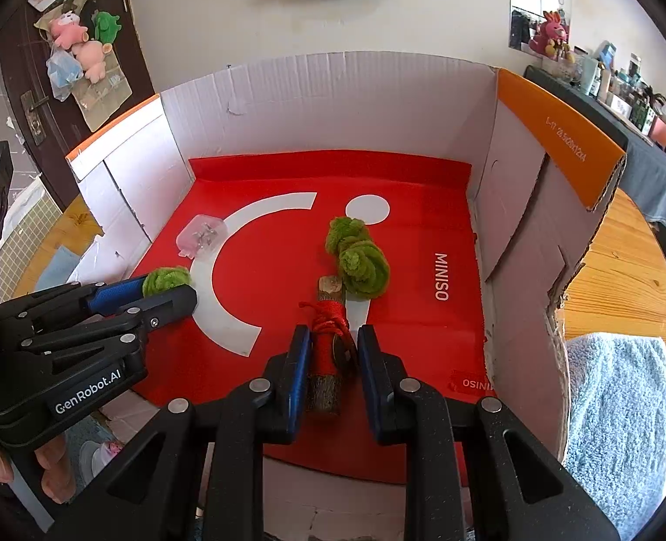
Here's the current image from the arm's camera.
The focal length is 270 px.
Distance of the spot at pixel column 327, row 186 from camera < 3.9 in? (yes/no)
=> No.
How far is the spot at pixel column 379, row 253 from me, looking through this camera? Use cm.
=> About 13.5 cm.
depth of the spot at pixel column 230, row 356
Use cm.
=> About 13.2 cm.
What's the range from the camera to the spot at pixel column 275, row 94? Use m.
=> About 0.170 m.
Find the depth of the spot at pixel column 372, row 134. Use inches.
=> About 7.1 in.
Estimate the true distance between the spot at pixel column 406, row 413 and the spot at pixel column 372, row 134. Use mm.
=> About 181 mm.
